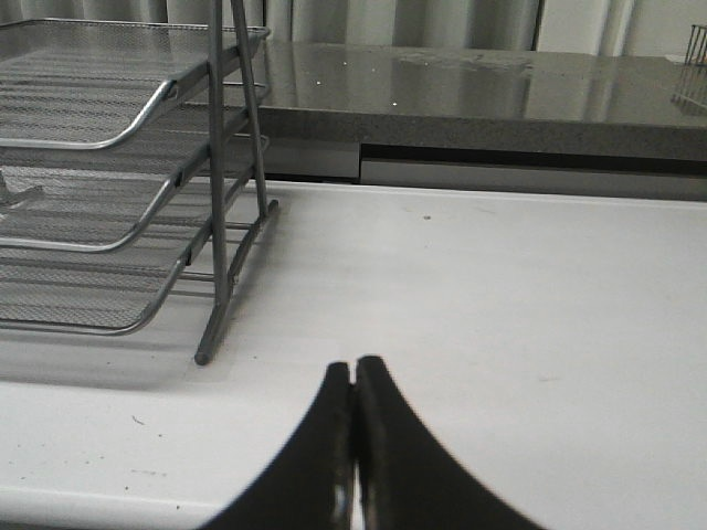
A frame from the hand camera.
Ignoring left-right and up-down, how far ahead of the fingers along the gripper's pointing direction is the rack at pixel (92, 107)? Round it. Counting only the direction the gripper points, the rack at pixel (92, 107) is ahead of the jaw tips by 28 centimetres.
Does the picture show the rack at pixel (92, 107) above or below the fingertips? In the picture, the rack at pixel (92, 107) is above the fingertips.
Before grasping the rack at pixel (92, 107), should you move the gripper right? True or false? False
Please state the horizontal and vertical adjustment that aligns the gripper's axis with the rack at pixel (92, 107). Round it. The sideways and vertical offset from the gripper's axis to the rack at pixel (92, 107) is 18 centimetres left and 3 centimetres up.
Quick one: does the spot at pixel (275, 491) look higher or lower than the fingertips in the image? In the image, the spot at pixel (275, 491) appears lower than the fingertips.
